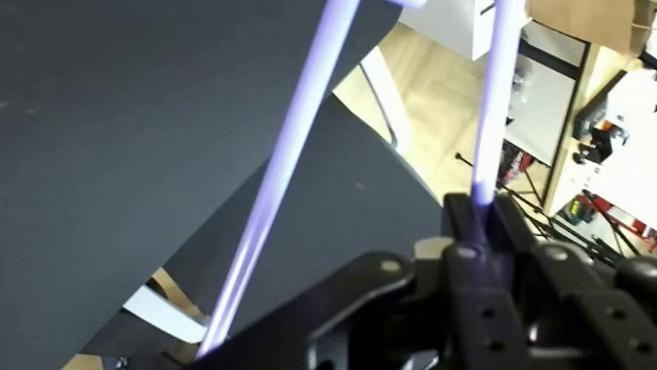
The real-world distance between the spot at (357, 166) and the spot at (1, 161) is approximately 60.7 cm.
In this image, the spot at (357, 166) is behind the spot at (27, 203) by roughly 45.6 cm.
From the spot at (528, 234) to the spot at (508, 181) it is 317.4 cm.
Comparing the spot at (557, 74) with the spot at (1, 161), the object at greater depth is the spot at (557, 74).
